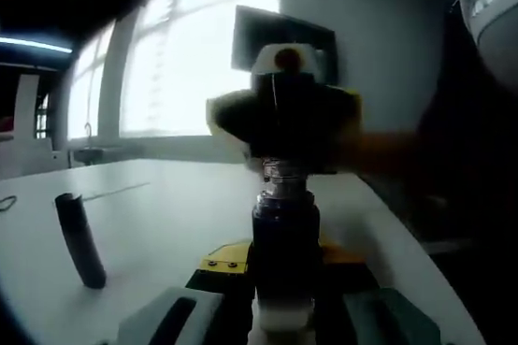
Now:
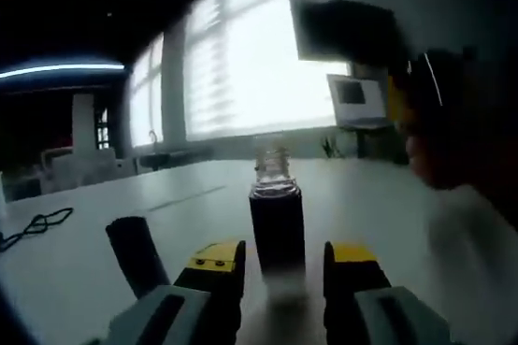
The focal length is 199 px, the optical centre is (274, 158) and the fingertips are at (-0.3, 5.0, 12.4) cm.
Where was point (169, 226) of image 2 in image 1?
[103, 216]
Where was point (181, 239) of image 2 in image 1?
[114, 229]
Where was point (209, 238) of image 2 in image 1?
[142, 230]
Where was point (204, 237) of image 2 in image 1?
[136, 229]
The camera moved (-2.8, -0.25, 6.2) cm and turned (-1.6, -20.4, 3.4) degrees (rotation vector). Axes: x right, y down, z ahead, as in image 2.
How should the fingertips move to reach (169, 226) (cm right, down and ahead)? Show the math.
Same point in image 1: (103, 216)
Lens distortion: too large to triangulate
Estimated depth ≈ 27.1 cm
Right of the camera ≈ -16.7 cm
Down from the camera ≈ 10.8 cm
From the fingertips = (right, down, depth) - fingertips = (-16.7, 10.8, 27.1) - (-0.3, 5.0, 12.4) = (-16.4, 5.8, 14.7) cm
Is that point where the fingertips would close? no
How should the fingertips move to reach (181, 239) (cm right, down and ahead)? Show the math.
Same point in image 1: (114, 229)
Lens distortion: too large to triangulate
Estimated depth ≈ 22.9 cm
Right of the camera ≈ -12.4 cm
Down from the camera ≈ 10.8 cm
From the fingertips = (right, down, depth) - fingertips = (-12.4, 10.8, 22.9) - (-0.3, 5.0, 12.4) = (-12.1, 5.8, 10.5) cm
Is that point where the fingertips would close? no
